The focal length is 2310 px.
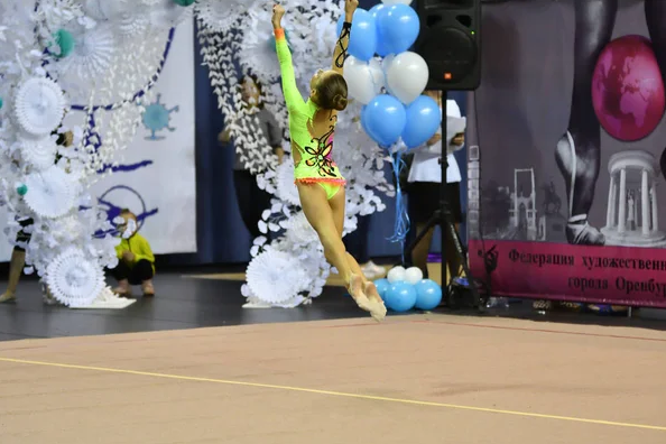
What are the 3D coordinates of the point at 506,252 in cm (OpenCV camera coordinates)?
(128, 23, 1711)

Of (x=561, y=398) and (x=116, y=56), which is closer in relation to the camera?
(x=561, y=398)

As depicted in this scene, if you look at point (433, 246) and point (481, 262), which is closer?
point (481, 262)

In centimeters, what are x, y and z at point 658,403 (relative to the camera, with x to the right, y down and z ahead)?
(135, 75, 955)

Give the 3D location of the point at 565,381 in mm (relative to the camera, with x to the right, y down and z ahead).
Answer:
(1069, 734, 10624)

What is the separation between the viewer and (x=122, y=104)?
1734 centimetres

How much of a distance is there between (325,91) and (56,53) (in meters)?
5.47

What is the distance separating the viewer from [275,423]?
8649 mm

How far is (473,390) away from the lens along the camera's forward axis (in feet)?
33.3

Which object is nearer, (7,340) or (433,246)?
(7,340)

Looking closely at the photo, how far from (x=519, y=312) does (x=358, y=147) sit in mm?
1814

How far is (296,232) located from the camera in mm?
17125

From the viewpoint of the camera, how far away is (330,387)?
33.9 ft

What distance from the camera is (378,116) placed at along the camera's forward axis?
15.8m

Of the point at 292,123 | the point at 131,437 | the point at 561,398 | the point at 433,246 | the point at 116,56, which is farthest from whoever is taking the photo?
the point at 433,246

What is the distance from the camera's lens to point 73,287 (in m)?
17.0

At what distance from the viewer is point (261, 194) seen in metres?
22.7

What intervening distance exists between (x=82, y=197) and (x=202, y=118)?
7.23m

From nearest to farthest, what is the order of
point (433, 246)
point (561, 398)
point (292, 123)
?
point (561, 398)
point (292, 123)
point (433, 246)

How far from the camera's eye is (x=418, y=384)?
10492mm

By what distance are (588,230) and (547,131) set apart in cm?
87

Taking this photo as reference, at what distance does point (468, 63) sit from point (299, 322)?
7.94 ft

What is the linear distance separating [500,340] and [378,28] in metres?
3.34
